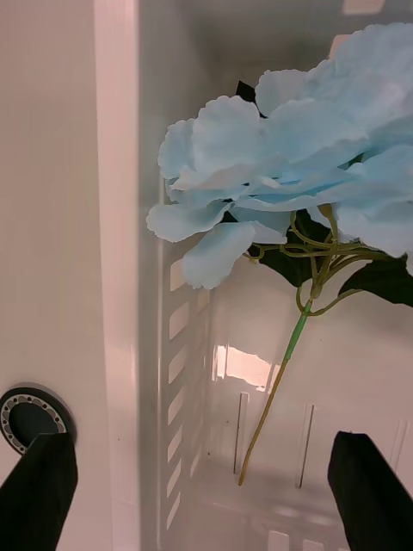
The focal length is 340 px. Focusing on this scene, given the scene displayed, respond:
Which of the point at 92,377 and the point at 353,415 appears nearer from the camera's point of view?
the point at 353,415

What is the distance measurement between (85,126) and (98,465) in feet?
0.960

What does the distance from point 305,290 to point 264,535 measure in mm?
188

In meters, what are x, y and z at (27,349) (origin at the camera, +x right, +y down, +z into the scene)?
(-0.159, 0.067, 0.300)

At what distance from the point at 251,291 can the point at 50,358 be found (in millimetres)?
191

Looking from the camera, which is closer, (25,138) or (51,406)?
(25,138)

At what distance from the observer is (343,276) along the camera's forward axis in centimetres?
21.5

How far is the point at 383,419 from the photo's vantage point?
0.755 ft

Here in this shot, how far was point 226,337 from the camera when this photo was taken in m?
0.241

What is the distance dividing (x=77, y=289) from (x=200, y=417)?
13.9cm

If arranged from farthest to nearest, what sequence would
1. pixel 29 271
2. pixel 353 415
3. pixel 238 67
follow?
1. pixel 29 271
2. pixel 353 415
3. pixel 238 67

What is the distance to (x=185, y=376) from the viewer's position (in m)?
0.224

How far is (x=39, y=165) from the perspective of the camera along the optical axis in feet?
0.835

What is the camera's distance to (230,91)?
0.191 meters

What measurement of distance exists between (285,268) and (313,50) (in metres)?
0.115

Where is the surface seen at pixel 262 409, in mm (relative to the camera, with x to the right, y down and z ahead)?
(43, 99, 248)

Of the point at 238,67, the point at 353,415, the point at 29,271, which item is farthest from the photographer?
the point at 29,271

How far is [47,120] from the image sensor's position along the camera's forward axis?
244mm

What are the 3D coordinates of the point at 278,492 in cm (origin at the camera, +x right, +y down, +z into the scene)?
(5.8, 17.0, 26.1)

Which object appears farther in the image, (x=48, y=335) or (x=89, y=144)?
(x=48, y=335)

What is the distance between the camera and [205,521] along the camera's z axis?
0.816 feet

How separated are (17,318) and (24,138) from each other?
0.151 m

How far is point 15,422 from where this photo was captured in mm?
322
